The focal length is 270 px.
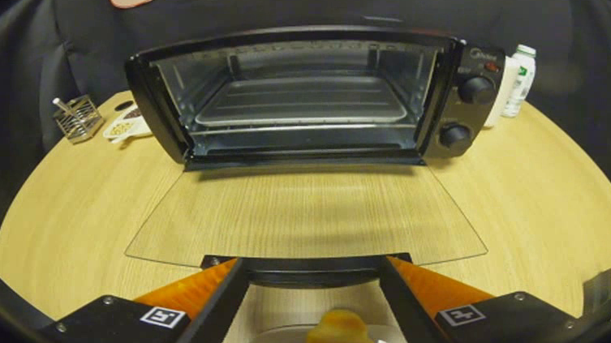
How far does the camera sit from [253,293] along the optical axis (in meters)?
0.210

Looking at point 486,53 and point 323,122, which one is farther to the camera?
point 323,122

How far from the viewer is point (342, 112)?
0.300 meters

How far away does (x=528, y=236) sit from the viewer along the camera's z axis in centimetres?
22.4

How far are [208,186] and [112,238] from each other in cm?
15.3

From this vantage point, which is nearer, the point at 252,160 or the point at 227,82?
the point at 252,160

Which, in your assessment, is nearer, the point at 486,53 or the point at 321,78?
the point at 486,53

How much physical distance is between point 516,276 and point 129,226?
44.9cm

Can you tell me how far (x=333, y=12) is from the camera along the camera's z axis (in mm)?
663

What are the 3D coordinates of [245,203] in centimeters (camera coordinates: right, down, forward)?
(-6.9, 4.2, 29.6)

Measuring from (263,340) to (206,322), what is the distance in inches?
4.63

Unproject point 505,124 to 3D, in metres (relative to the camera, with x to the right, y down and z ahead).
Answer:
(0.412, -0.113, 0.425)

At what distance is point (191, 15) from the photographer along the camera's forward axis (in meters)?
0.653

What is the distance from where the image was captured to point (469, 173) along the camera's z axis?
0.317 meters

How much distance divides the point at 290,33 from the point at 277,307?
10.63 inches

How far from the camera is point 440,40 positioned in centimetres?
19.1

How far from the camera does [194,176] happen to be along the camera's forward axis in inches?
13.24

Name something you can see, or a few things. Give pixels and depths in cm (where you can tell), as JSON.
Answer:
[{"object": "white bottle", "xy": [520, 80]}, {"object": "wire holder", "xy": [79, 118]}, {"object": "small dish", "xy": [125, 128], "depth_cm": 46.9}, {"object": "pale wooden table", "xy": [72, 212]}, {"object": "black toaster oven", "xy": [309, 99], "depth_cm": 33.6}]
